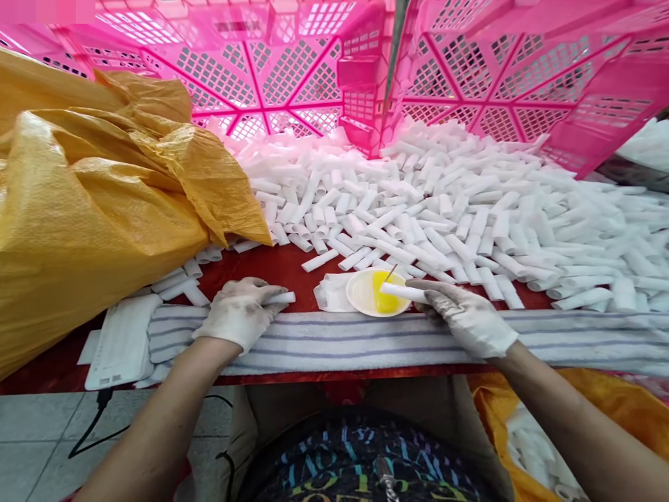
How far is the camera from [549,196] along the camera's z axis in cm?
42.0

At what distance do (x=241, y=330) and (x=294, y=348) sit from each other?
92mm

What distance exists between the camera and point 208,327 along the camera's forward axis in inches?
9.87

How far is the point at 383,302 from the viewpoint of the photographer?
0.32 meters

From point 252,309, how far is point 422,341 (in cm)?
23.6

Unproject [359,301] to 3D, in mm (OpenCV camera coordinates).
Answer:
(38, 104, 338)

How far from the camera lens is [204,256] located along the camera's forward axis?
0.39m

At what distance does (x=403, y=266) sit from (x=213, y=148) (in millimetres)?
341

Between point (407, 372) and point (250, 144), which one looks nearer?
point (407, 372)

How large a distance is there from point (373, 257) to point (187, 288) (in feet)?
1.06

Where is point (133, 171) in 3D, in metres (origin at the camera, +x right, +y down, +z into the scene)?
(-0.211, -0.111, 0.224)

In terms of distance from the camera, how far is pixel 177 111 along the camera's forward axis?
0.32 metres

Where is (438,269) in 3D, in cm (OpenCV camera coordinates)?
(17.3, 4.1, 37.0)

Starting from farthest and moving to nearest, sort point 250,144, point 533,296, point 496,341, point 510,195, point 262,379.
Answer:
point 250,144, point 510,195, point 533,296, point 262,379, point 496,341

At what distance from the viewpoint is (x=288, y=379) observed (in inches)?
11.26

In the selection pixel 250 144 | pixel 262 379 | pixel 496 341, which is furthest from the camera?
pixel 250 144

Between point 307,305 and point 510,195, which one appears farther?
point 510,195

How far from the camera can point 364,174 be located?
18.64 inches

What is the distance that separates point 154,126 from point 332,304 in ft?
1.33

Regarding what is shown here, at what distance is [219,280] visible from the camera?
0.38 metres

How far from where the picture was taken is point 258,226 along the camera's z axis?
352 mm

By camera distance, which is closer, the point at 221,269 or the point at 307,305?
the point at 307,305

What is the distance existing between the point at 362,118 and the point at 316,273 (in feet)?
1.55
